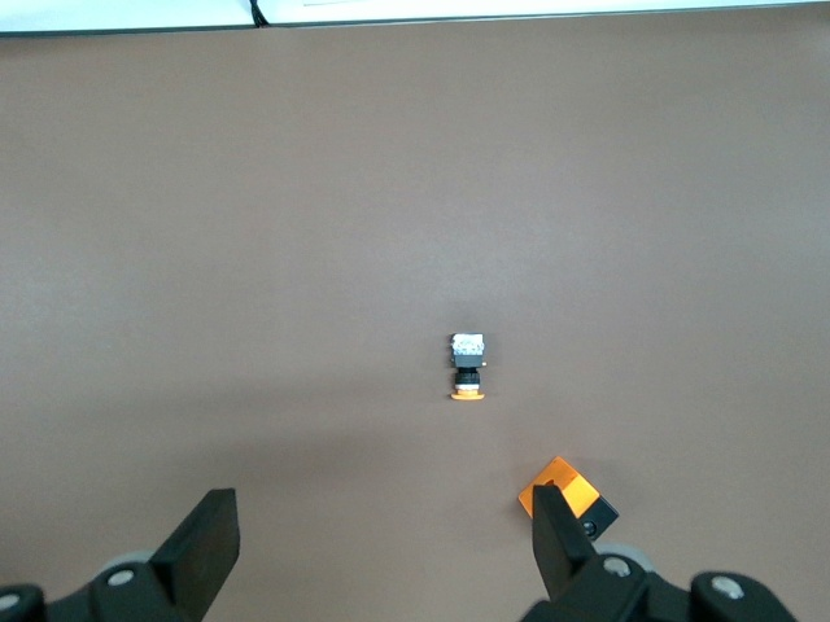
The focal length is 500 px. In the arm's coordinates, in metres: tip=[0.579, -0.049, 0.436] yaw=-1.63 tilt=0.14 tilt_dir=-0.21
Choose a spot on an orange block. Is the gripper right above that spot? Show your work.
Orange block: at (580, 495)
Going straight down, the gripper lands at: (399, 369)
Offset right in the image ≈ 0.194 m
Offset up in the image ≈ -0.134 m
Image right, in the arm's axes = (cos(yaw), sin(yaw)) = (cos(-1.63), sin(-1.63)) = (-0.059, -0.998)
Image up, in the arm's axes = (-sin(yaw), cos(yaw)) = (0.998, -0.059)
Move = offset right · image right + offset up · image up = 0.194 · (-0.059, -0.998) + (-0.134) · (0.998, -0.059) = (-0.145, -0.186) m
Goal = tip + move = (0.579, -0.049) + (-0.145, -0.186) = (0.434, -0.235) m
Length of the move = √((-0.145)² + (-0.186)²) = 0.236 m
Lined up (within 0.02 m)? 0.236 ≥ 0.02, so no
